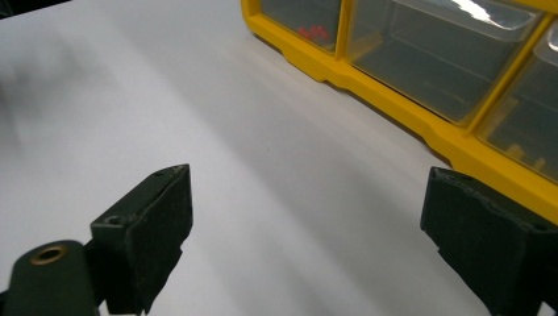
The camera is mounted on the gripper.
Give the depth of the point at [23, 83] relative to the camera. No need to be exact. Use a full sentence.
The point at [23, 83] appears at a camera distance of 12 in.

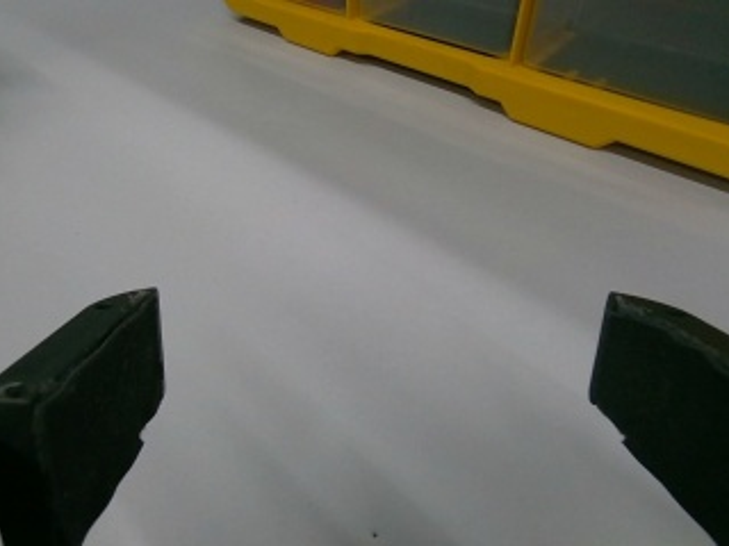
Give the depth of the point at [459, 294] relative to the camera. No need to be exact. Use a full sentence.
The point at [459, 294] appears at a camera distance of 8 in.

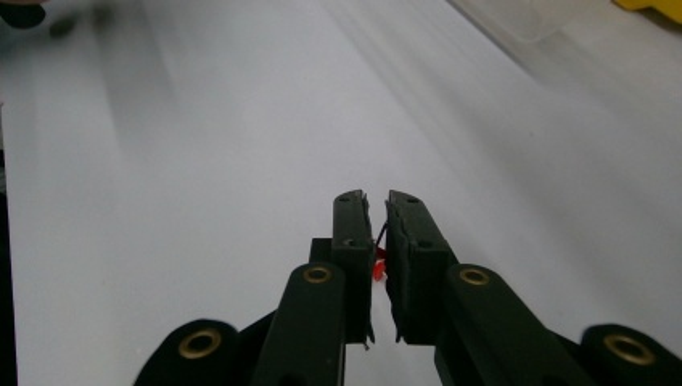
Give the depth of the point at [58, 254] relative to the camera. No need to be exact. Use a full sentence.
The point at [58, 254] appears at a camera distance of 7 in.

